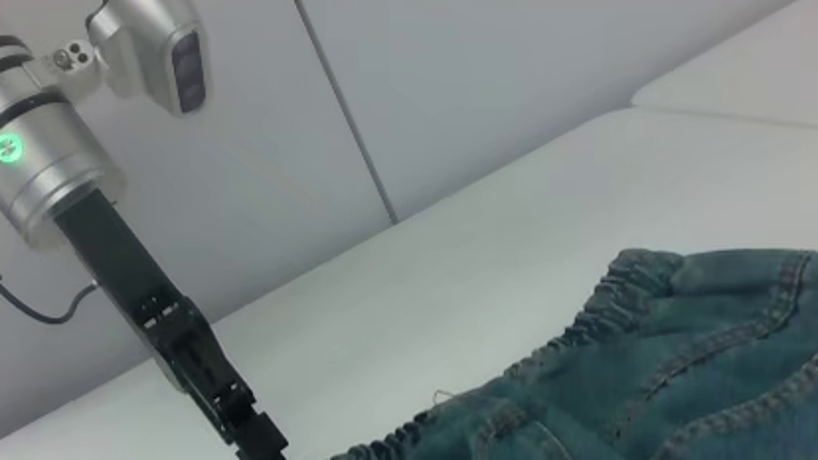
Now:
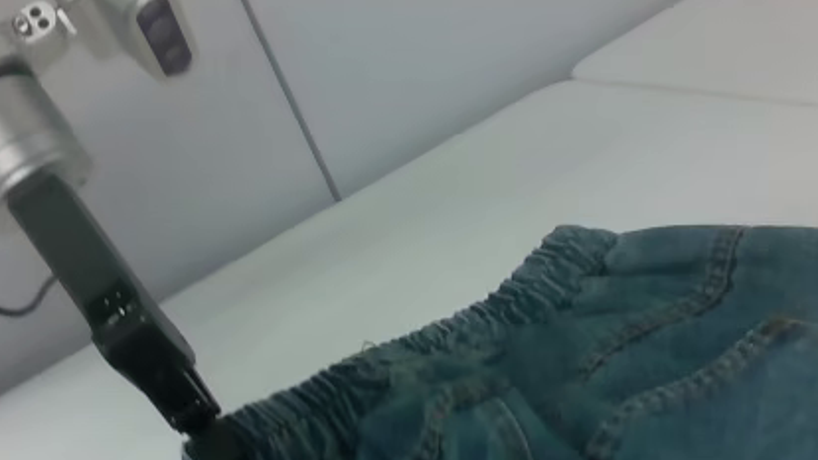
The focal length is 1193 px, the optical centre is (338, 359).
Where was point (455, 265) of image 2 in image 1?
[513, 287]
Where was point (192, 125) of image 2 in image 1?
[256, 145]
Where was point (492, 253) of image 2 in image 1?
[551, 276]
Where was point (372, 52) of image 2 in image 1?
[434, 77]
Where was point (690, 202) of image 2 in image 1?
[752, 229]
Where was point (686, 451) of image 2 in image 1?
out of view
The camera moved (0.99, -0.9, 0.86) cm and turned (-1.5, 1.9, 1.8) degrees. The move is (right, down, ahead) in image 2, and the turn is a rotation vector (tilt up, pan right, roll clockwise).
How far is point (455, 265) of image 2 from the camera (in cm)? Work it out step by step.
Match in image 1: (513, 287)
Lens distortion: small
Without the rotation = (513, 287) rotated by (1.5, -1.9, -1.8) degrees = (470, 251)
Shift in x = 470 - 455 = 15 px
Pixels from centre = 470 - 338 = 132 px
Depth = (focal length * move right - pixels from centre * move ahead) / shift = (1193 * 0.99 - 132 * 0.86) / 15 = (1181.07 - 113.52) / 15 = 1067.55 / 15 = 71.2 cm
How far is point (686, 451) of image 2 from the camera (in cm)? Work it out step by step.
Match in image 1: out of view, so can't triangulate
Depth by eye ~ 43.5 cm
